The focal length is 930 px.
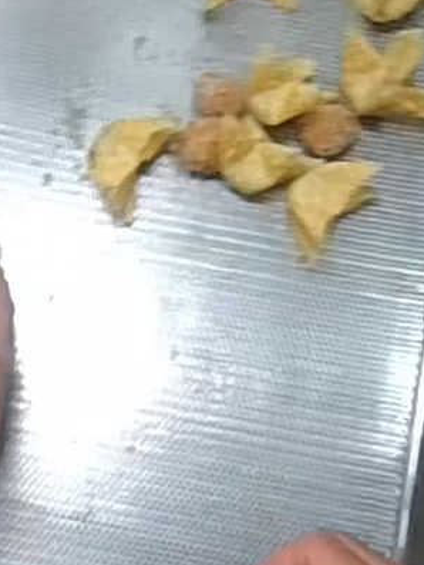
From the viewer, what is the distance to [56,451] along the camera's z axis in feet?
2.166

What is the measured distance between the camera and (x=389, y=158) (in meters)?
0.723

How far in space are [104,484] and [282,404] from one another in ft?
0.468

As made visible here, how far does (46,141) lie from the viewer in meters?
0.700

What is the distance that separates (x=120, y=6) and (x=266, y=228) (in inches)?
8.12

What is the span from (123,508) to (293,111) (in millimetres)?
312

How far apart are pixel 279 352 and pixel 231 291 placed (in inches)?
2.27

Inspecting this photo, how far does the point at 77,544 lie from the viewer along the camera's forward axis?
2.114 feet

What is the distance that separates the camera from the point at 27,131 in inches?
27.48

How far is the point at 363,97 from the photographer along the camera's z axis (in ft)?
2.285

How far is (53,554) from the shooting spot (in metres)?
0.639

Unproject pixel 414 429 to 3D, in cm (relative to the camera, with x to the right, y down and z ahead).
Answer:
(14.1, 10.3, 66.5)

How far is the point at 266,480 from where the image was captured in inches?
26.50

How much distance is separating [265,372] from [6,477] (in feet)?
0.670

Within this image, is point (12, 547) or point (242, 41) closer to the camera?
point (12, 547)

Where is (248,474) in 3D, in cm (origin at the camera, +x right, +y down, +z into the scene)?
(2.6, 14.0, 67.4)

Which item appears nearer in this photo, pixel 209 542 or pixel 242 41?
pixel 209 542

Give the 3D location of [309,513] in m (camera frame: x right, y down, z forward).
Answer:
(0.070, 0.166, 0.669)

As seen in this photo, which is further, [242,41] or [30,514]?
[242,41]

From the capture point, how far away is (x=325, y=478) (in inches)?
26.57

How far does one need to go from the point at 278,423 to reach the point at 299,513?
66 mm
